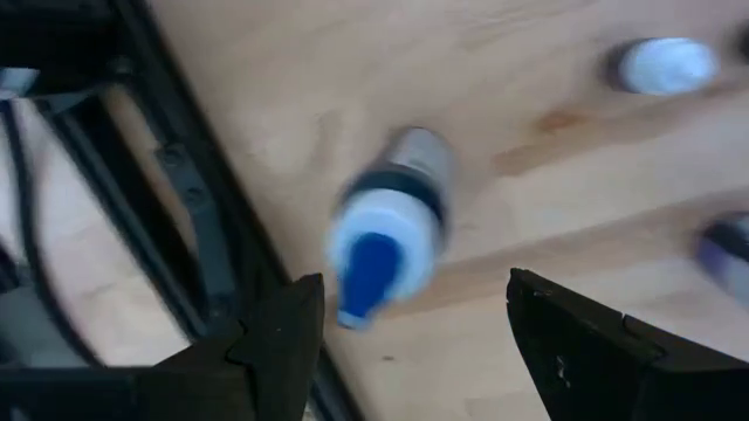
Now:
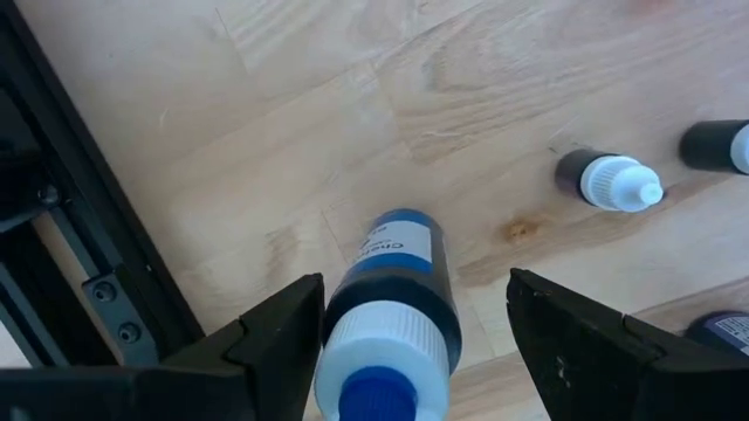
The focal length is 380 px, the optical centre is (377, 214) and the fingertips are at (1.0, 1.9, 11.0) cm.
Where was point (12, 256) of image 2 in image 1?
[90, 118]
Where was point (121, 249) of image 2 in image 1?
[184, 122]
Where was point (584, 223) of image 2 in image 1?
[621, 121]
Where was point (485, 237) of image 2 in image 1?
[522, 128]
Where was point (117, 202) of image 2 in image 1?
[179, 78]
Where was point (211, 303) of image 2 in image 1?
[264, 179]
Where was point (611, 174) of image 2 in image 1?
[660, 54]
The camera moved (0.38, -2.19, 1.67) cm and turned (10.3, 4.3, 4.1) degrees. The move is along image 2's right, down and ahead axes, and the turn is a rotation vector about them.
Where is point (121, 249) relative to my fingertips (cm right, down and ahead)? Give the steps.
Match in image 1: (184, 122)
Lens distortion: small
Without the rotation = (184, 122) rotated by (-10.3, -4.3, -4.1) degrees = (148, 205)
Parallax in y = 205 - 249 = -44 px
Pixels from centre = 205 - 214 = -9 px
Depth = (focal length · move down - pixels from centre · move ahead) / parallax = (380 · (-2.19) - (-9) · 1.67) / (-44) = (-832.2 - (-15.03)) / (-44) = -817.17 / (-44) = 18.6 cm
Right of the camera ≈ -12.7 cm
Down from the camera ≈ 1.8 cm
From the fingertips = (right, down, depth) - fingertips = (-12.7, 1.8, 18.6) - (1.0, 1.9, 11.0) = (-13.7, -0.1, 7.6) cm
Between the fingers? no
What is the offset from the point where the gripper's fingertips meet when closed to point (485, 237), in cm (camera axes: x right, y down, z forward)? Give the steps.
Match in image 1: (522, 128)
Lens distortion: small
Without the rotation = (522, 128) rotated by (-10.3, -4.3, -4.1) degrees = (483, 190)
Parallax in y = 190 - 237 = -47 px
Pixels from centre = 190 - 214 = -24 px
Depth = (focal length · move down - pixels from centre · move ahead) / parallax = (380 · (-2.19) - (-24) · 1.67) / (-47) = (-832.2 - (-40.08)) / (-47) = -792.12 / (-47) = 16.9 cm
Right of the camera = (x - centre x) · depth / focal length = (485 - 377) · 16.9 / 380 = 4.8 cm
Down from the camera = (y - centre y) · depth / focal length = (237 - 214) · 16.9 / 380 = 1.0 cm
From the fingertips = (right, down, depth) - fingertips = (4.8, 1.0, 16.9) - (1.0, 1.9, 11.0) = (3.8, -0.9, 5.9) cm
Between the fingers? no
